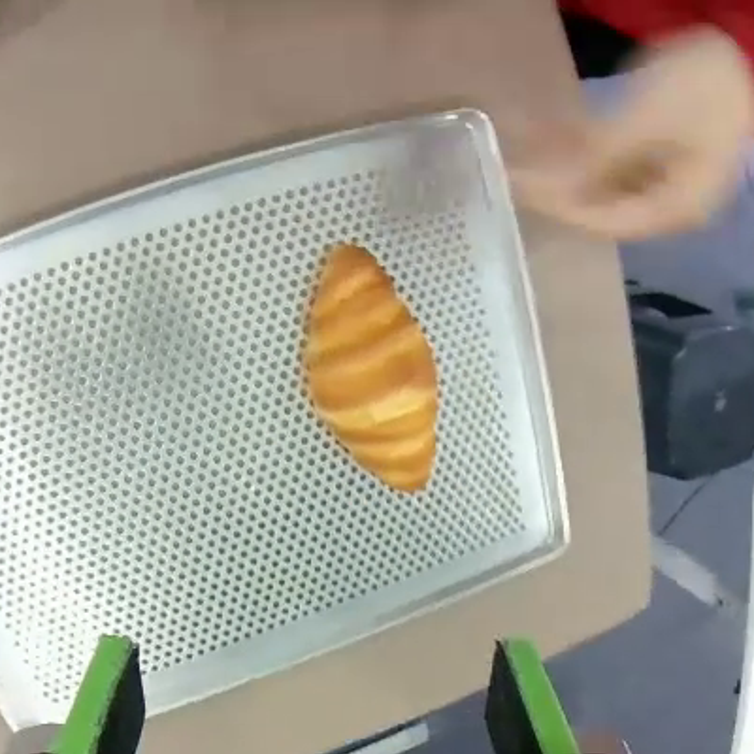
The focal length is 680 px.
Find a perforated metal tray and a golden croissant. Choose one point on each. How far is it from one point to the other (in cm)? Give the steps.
Perforated metal tray: at (89, 455), depth ≈ 37.9 cm
Golden croissant: at (376, 366), depth ≈ 35.6 cm
Difference in the image plane ≈ 16.8 cm
Depth difference = 37.9 − 35.6 = 2.3 cm
Distance = √(difference in the image plane² + depth difference²) = √(16.8² + 2.3²) = 17.0 cm
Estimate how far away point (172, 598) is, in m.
0.42
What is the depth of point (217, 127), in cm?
34.3
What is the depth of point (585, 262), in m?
0.42
